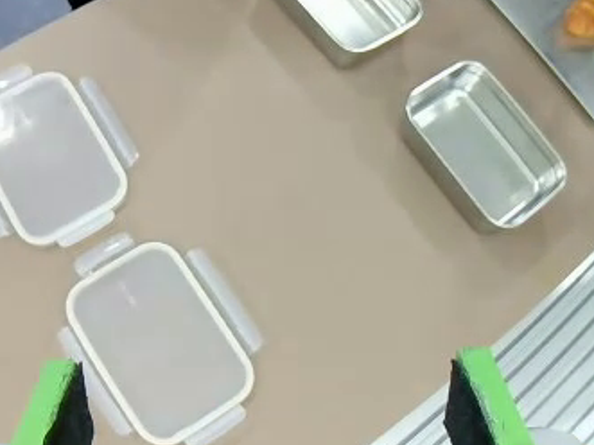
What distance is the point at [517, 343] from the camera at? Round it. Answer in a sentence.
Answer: The camera is separated from the point at [517, 343] by 33in.
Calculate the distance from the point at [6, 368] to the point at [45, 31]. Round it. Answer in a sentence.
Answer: In the real scene, the point at [6, 368] and the point at [45, 31] are separated by 15in, point to point.
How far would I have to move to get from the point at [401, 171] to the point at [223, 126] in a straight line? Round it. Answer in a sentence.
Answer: Going straight from the point at [401, 171] to the point at [223, 126] covers 8in.
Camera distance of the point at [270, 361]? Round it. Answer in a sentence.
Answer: Measured from the camera, the point at [270, 361] is 25in away.
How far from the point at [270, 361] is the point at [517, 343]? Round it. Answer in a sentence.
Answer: The Euclidean distance from the point at [517, 343] to the point at [270, 361] measures 15in.
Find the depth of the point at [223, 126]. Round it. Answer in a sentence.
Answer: The distance from the camera to the point at [223, 126] is 28in.
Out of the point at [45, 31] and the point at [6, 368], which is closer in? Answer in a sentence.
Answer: Of the point at [45, 31] and the point at [6, 368], the lower depth value goes to the point at [6, 368].
